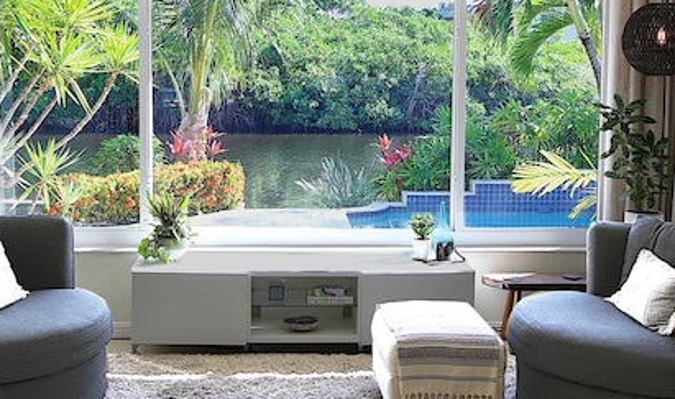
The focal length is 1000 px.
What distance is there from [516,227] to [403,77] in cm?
112

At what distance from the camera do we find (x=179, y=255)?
5.45 metres

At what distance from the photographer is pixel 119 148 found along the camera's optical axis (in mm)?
5812

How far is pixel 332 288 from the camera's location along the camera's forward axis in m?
5.51

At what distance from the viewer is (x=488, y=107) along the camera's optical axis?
593cm

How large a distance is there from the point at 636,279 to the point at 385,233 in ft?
6.13

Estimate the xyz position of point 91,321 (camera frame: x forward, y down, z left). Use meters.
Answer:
(4.27, 0.52, 1.06)

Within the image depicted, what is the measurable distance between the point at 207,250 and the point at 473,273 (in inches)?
60.8

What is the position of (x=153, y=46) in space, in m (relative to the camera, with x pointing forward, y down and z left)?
(5.78, -0.89, 1.07)

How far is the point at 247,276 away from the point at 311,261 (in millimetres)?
431

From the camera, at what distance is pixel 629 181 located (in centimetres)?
552

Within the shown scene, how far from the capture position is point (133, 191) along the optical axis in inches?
230

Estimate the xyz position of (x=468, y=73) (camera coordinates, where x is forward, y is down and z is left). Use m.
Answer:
(5.89, -0.75, -0.78)

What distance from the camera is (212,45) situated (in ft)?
19.0

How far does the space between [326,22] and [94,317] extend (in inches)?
93.8

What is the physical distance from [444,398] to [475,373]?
16cm

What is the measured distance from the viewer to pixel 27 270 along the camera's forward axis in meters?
4.80

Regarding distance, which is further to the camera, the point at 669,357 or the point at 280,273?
the point at 280,273

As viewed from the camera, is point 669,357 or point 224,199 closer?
point 669,357

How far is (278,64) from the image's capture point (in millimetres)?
5849
